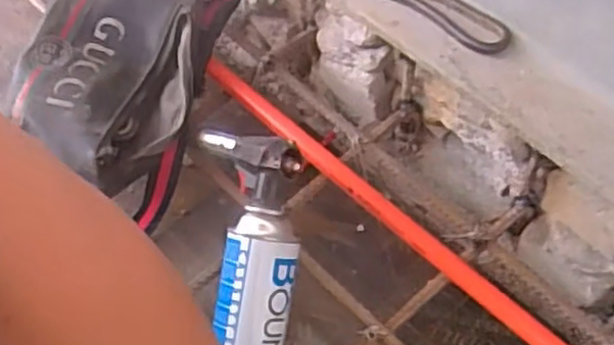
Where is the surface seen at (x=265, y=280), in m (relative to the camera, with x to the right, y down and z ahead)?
(-0.037, 0.094, 0.607)

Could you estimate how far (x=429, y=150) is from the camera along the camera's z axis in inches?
32.54

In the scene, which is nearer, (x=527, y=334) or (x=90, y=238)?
(x=90, y=238)

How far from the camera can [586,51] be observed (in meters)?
0.59

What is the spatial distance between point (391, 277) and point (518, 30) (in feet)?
0.88

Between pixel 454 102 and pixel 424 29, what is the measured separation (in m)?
0.10

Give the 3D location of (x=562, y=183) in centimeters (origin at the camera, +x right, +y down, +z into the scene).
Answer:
(23.7, 1.2, 67.7)

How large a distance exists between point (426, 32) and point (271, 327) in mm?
294

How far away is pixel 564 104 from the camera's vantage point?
610mm

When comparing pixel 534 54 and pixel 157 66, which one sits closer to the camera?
pixel 534 54

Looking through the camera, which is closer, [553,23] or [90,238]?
[90,238]

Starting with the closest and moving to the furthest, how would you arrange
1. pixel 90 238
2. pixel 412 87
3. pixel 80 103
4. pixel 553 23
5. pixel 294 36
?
pixel 90 238
pixel 553 23
pixel 80 103
pixel 412 87
pixel 294 36

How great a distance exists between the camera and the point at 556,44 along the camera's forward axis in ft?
1.98

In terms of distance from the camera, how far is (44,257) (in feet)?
0.91

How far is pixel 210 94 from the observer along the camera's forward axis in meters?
0.79

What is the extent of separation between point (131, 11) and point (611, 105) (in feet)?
1.55

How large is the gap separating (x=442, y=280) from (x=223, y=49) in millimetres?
441

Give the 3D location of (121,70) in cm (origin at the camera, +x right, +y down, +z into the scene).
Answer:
(-19.2, -10.3, 73.8)

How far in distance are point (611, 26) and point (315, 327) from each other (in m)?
0.38

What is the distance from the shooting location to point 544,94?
61.4cm

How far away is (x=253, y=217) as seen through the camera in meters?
0.62

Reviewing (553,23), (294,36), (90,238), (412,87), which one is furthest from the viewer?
(294,36)

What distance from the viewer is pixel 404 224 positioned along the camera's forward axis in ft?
2.21
